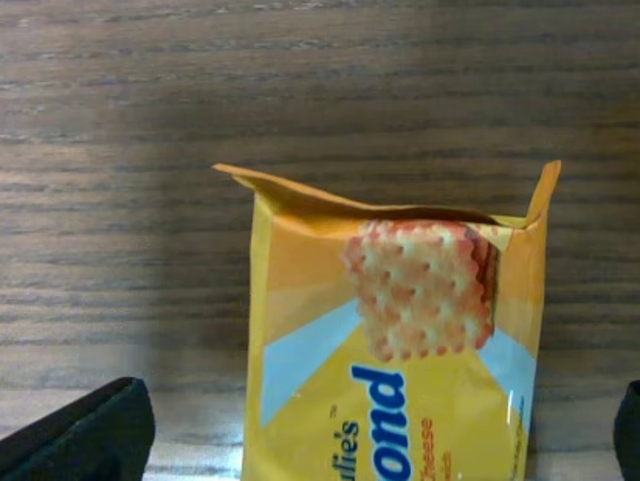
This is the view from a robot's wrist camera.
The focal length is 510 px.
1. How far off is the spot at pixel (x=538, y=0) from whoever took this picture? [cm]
10.0
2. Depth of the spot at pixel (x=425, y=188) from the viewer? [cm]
10.7
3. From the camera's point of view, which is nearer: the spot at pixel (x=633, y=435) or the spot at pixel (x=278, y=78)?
spot at pixel (x=633, y=435)
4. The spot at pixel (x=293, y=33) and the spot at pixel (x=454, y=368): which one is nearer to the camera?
spot at pixel (x=454, y=368)
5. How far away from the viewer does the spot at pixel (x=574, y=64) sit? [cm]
10.0
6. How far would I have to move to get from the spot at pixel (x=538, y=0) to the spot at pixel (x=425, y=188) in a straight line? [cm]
4.6
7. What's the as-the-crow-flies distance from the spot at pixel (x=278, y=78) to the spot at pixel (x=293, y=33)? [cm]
1.0
